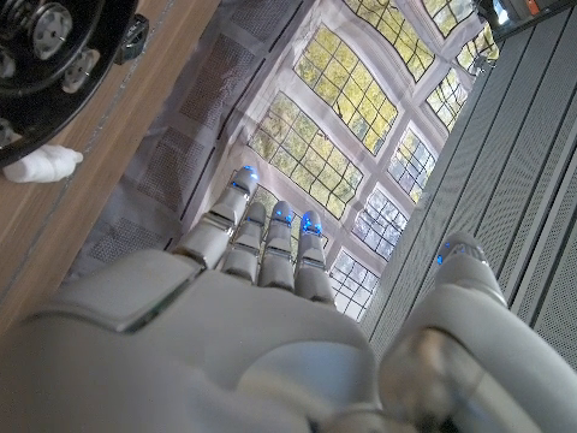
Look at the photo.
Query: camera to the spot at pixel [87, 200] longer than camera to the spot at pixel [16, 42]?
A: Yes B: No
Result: A: Yes
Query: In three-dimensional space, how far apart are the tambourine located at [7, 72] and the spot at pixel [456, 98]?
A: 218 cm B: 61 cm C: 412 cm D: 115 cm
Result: D: 115 cm
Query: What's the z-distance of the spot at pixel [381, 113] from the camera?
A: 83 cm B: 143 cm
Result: A: 83 cm
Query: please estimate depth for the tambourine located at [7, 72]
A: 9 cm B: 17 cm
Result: B: 17 cm
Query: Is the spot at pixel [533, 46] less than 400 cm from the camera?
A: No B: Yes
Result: B: Yes
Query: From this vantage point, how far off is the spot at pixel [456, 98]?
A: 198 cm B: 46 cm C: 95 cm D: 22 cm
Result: C: 95 cm
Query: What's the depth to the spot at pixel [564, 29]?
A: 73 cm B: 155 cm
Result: B: 155 cm
